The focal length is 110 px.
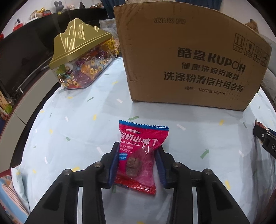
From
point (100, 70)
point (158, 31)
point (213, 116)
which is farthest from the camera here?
point (100, 70)

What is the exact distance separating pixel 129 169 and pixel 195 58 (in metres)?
0.141

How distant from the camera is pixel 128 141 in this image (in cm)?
10.6

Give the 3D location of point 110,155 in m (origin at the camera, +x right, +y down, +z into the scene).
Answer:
(-0.024, 0.039, 0.088)

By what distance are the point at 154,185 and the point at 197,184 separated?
4.8 cm

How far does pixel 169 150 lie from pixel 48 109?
0.301 meters

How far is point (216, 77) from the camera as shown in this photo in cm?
10.9

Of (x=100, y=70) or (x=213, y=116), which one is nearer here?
(x=213, y=116)

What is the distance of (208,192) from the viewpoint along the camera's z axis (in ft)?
0.143

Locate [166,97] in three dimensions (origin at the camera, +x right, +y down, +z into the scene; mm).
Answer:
(43, -23, 159)

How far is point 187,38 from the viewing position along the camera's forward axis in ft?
0.280

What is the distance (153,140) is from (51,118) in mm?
234

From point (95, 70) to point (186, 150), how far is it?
0.882ft

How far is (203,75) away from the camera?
11.5cm

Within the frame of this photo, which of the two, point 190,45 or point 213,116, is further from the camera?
point 213,116

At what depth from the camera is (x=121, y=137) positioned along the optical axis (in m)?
0.110

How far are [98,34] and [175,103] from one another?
0.968 ft

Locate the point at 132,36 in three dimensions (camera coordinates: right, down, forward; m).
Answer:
(-0.006, -0.083, 0.097)

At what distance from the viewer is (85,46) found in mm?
192

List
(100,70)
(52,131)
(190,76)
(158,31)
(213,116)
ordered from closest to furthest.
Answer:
(158,31), (190,76), (213,116), (52,131), (100,70)

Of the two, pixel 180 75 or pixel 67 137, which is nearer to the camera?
pixel 180 75

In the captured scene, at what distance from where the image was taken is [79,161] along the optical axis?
0.400 feet

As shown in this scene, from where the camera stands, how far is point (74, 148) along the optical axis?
0.443 feet
